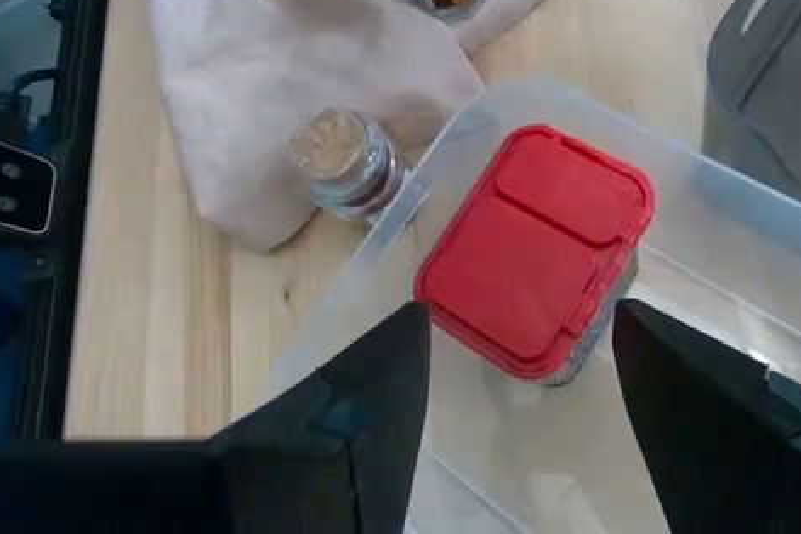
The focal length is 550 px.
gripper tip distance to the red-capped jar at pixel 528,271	4.0 centimetres.
